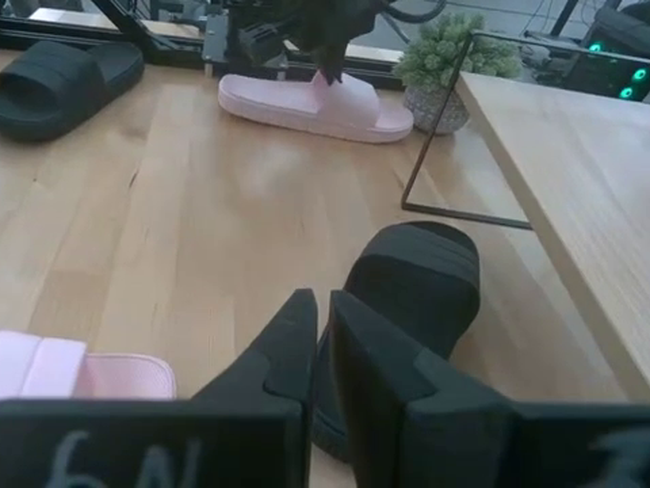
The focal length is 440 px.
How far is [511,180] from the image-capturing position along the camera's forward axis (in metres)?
0.278

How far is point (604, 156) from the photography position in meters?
0.298

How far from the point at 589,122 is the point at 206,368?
32.7 centimetres

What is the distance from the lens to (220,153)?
18.98 inches

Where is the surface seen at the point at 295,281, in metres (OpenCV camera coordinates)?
(-0.025, 0.031, 0.367)

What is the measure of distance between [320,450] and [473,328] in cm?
17.1

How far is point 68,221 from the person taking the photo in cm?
35.9

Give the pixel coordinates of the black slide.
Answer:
(419,277)

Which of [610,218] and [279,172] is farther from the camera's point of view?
[279,172]

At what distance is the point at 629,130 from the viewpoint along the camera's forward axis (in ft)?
1.123

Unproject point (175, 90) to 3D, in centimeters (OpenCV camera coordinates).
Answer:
(-20.0, -20.5, 57.1)

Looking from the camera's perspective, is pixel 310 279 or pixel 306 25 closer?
pixel 310 279

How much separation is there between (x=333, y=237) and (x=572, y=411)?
38.2cm

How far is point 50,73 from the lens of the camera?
42.9 cm

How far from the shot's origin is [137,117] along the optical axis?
504 millimetres

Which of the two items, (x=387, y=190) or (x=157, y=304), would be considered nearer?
(x=157, y=304)

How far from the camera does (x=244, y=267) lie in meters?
0.366

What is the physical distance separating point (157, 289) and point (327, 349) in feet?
0.458
